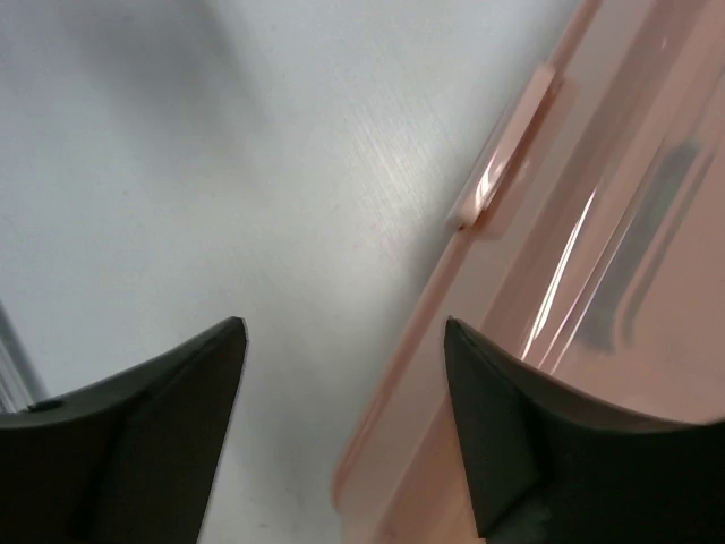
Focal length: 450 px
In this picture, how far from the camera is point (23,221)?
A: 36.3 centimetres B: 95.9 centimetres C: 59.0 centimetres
A: 36.3 centimetres
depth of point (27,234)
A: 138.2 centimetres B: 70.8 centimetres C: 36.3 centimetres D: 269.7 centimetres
C: 36.3 centimetres
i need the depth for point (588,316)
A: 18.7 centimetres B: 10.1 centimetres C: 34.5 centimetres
C: 34.5 centimetres
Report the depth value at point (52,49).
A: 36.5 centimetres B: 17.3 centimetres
A: 36.5 centimetres
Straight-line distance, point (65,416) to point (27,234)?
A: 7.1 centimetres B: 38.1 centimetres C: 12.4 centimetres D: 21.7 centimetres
B: 38.1 centimetres
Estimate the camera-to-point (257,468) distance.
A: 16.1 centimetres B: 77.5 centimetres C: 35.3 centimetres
C: 35.3 centimetres
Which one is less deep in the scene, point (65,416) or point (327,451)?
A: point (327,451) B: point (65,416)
B: point (65,416)
